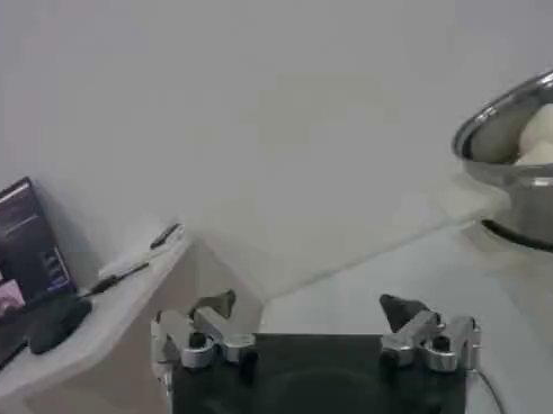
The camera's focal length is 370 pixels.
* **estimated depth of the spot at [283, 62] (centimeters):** 62.4
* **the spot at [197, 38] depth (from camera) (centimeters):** 63.5
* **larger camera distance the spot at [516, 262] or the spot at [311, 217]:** spot at [311, 217]
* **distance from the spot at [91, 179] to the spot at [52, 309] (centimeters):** 27.3
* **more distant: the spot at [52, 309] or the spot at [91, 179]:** spot at [91, 179]
